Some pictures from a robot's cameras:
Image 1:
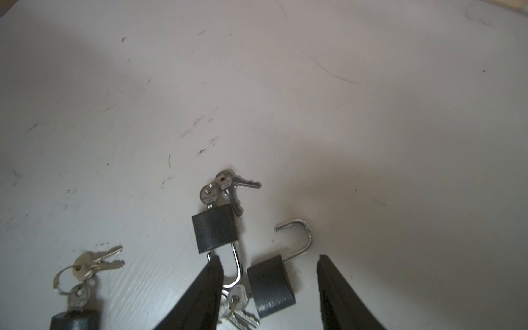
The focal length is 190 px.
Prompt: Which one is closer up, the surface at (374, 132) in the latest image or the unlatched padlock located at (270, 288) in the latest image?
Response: unlatched padlock located at (270, 288) in the latest image

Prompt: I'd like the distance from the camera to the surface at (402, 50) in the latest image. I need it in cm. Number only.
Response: 19.1

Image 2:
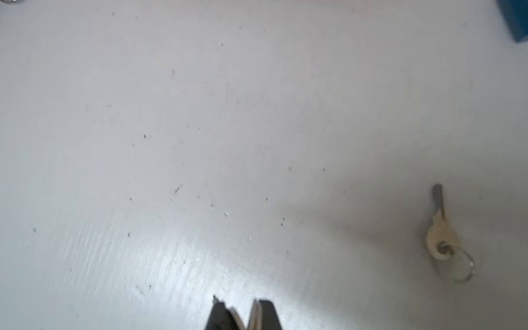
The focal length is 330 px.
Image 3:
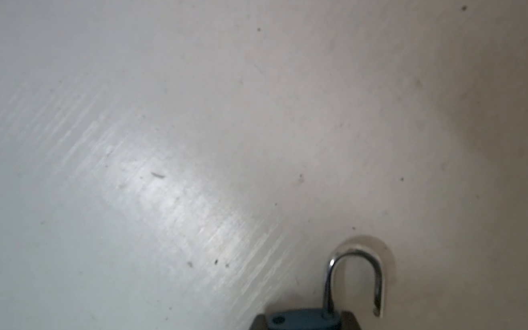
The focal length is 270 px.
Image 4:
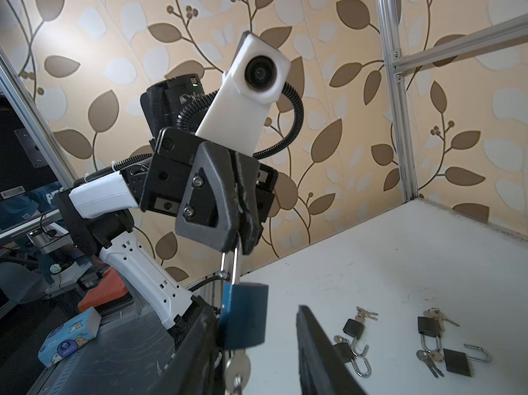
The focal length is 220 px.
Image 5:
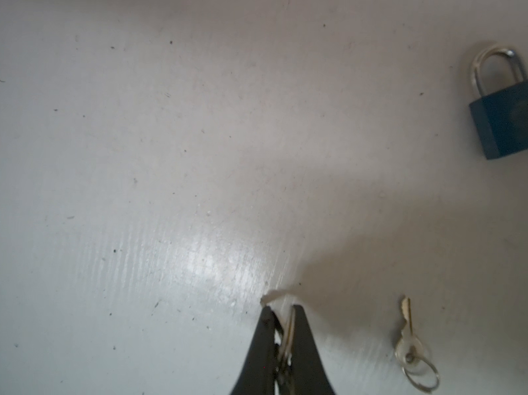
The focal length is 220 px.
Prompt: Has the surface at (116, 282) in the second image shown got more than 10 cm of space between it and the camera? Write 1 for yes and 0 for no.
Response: 1

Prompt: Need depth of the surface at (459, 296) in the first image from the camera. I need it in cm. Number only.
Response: 13.9

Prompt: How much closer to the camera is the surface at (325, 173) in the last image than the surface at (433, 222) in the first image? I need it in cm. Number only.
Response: 4.5

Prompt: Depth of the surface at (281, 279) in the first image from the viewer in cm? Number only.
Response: 13.8

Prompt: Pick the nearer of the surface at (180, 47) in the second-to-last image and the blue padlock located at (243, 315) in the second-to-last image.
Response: blue padlock located at (243, 315) in the second-to-last image

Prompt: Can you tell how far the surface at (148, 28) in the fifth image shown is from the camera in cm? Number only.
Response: 12.2

